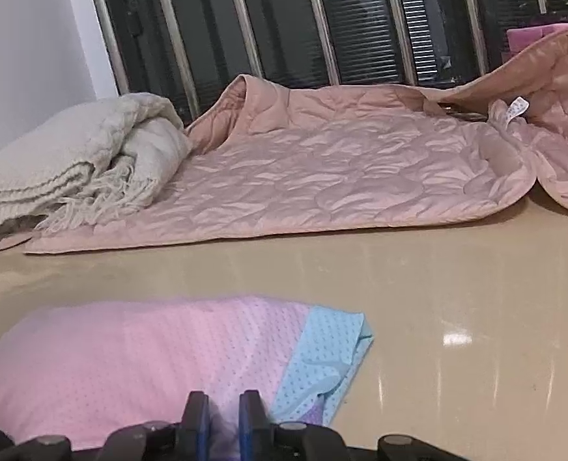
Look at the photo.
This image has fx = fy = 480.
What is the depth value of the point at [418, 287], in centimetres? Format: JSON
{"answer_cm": 25.0}

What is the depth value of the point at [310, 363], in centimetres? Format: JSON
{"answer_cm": 18.2}

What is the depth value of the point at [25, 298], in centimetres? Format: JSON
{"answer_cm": 35.1}

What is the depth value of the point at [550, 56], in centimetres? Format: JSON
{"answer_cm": 48.4}

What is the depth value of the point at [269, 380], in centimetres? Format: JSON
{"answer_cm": 17.2}

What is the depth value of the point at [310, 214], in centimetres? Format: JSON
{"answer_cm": 36.9}

